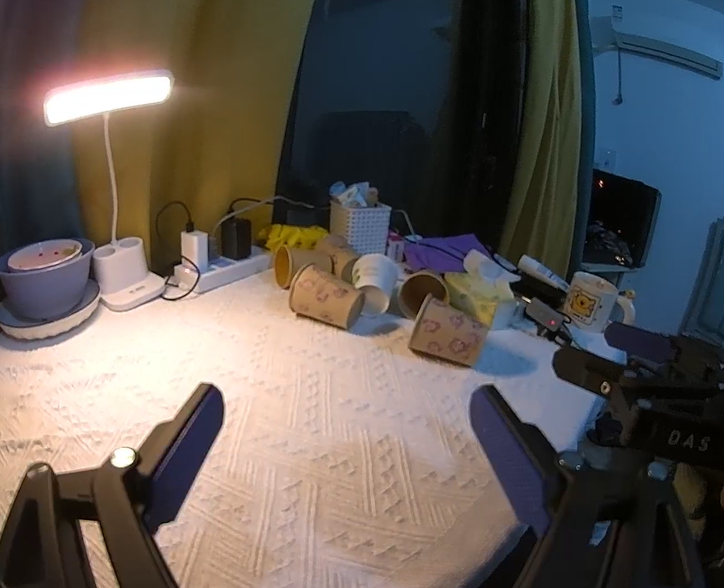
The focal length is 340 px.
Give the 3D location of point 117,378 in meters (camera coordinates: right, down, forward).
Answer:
(-0.251, 0.087, 0.277)

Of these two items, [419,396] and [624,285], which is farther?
[624,285]

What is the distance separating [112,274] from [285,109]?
0.398 metres

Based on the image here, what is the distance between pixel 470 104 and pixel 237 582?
4.622 feet

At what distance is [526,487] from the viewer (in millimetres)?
72

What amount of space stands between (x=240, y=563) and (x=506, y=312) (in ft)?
1.527

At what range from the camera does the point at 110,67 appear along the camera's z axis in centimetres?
28.5

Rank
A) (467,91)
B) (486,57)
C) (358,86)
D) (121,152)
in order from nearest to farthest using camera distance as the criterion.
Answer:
1. (121,152)
2. (358,86)
3. (486,57)
4. (467,91)

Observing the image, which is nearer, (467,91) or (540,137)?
(540,137)

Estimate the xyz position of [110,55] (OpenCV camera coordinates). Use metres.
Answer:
(-0.331, -0.325, 0.275)

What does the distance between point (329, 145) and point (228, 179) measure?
0.318 m

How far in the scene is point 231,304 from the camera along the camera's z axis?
472 mm

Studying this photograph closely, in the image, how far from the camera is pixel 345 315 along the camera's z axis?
426mm

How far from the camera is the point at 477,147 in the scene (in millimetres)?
1116

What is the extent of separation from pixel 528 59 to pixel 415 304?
112.3cm

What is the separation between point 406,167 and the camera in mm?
1057

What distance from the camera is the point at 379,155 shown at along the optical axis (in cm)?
92.5

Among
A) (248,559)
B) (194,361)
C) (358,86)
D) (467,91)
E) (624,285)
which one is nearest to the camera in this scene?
(248,559)

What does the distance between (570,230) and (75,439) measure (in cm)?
141.6

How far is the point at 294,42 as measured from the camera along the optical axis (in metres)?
0.458

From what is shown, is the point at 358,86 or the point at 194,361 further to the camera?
the point at 358,86

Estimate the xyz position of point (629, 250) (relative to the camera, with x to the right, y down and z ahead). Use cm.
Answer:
(143.1, -23.6, 139.1)

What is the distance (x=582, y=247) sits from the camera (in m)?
1.086
